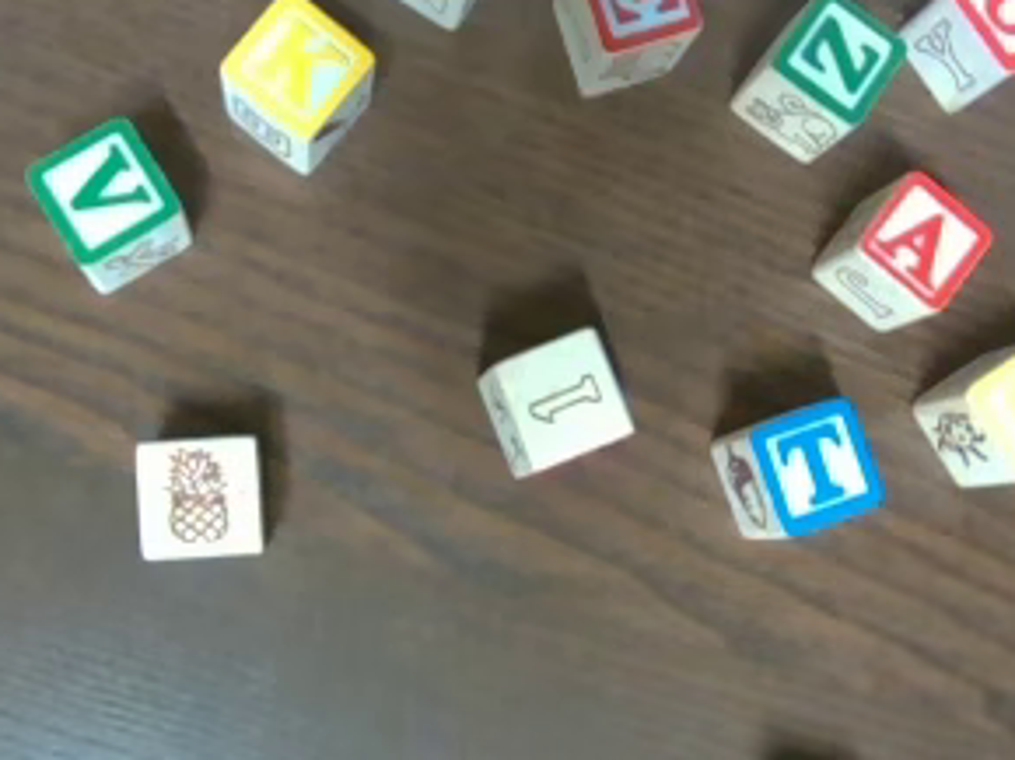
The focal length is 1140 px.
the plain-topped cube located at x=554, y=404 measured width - 3.4 cm.
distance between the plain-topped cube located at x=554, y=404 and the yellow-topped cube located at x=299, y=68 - 11.0 cm.
